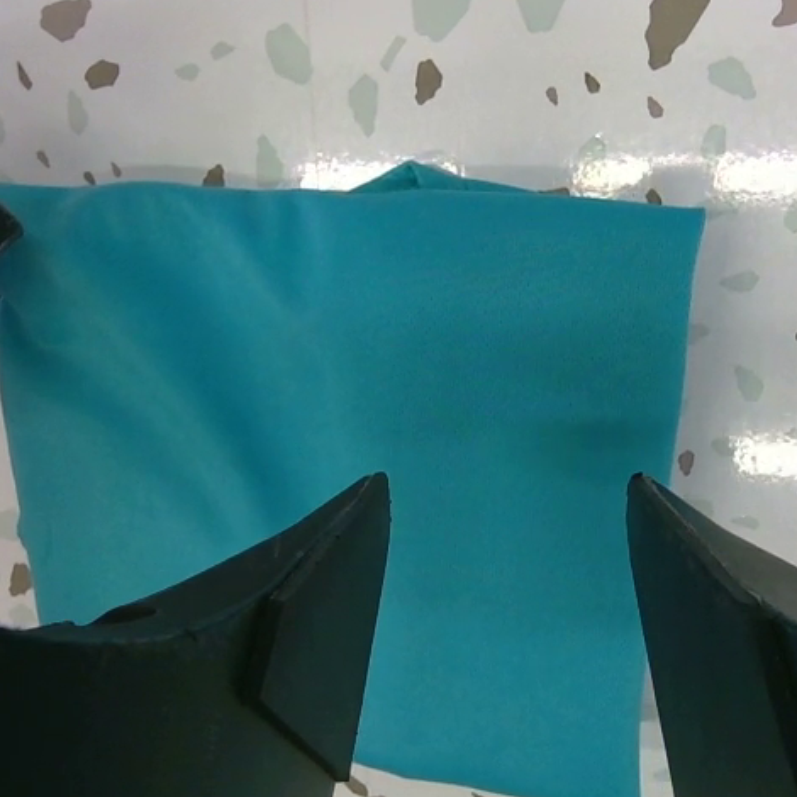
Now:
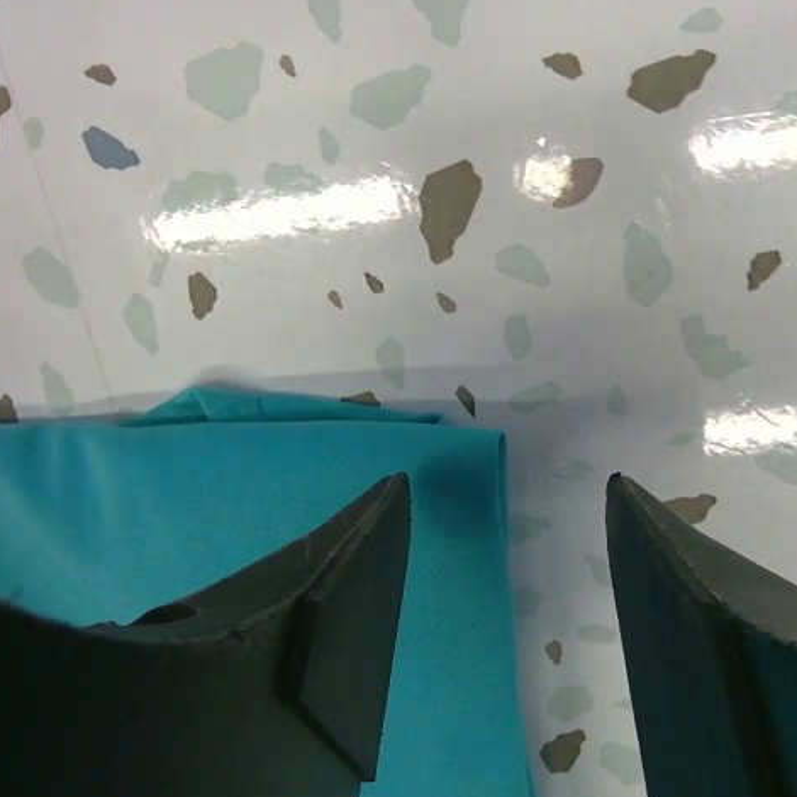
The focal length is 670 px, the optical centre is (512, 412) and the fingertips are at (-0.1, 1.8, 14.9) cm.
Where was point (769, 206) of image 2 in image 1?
out of view
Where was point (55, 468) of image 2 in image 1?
[268, 221]
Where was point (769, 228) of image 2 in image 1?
out of view
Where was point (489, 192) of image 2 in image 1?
[715, 6]
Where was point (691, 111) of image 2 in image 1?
out of view
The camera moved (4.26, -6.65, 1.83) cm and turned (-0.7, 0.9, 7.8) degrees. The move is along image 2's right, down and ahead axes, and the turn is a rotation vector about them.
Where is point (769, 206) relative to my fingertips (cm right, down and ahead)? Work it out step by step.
Match in image 1: out of view, so can't triangulate
Depth by eye ≈ 15.3 cm
Right of the camera = (x - centre x) · depth / focal length = (769 - 512) · 15.3 / 670 = 5.9 cm
Down from the camera = (y - centre y) · depth / focal length = (206 - 412) · 15.3 / 670 = -4.7 cm
Offset = (right, down, depth) - fingertips = (5.9, -4.7, 15.3) - (-0.1, 1.8, 14.9) = (6.0, -6.5, 0.4) cm
Between the fingers? no
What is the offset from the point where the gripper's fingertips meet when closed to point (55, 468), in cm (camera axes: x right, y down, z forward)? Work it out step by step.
Match in image 1: (268, 221)
Lens distortion: small
Corrected for the turn = (268, 221) rotated by (0.7, -0.9, -7.8) degrees = (231, 247)
Shift in y = 247 - 468 = -221 px
Pixels from centre = 247 - 412 = -165 px
Depth = (focal length · move down - pixels from centre · move ahead) / shift = (670 · (-6.65) - (-165) · 1.83) / (-221) = (-4455.5 - (-301.95)) / (-221) = -4153.55 / (-221) = 18.8 cm
Right of the camera ≈ -13.0 cm
Down from the camera ≈ 1.6 cm
Offset = (right, down, depth) - fingertips = (-13.0, 1.6, 18.8) - (-0.1, 1.8, 14.9) = (-12.9, -0.2, 3.9) cm
Between the fingers? no
